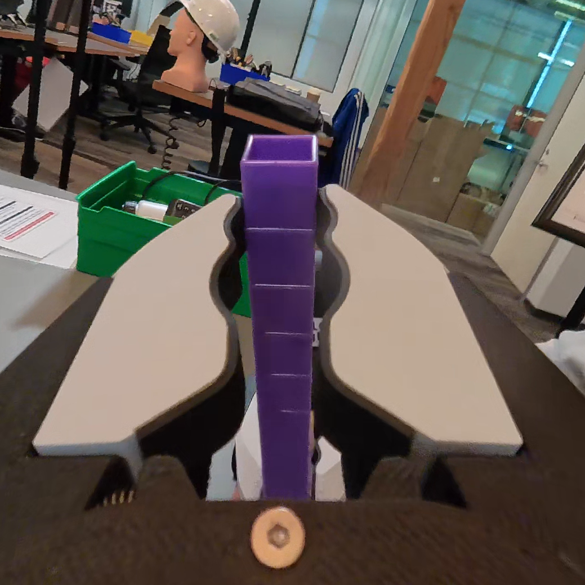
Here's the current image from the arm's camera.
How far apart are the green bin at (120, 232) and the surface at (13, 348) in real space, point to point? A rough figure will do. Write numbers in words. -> Seventeen centimetres.
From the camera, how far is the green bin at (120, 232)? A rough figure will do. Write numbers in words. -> Fifty-four centimetres.
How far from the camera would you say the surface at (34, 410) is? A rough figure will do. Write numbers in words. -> Seven centimetres.
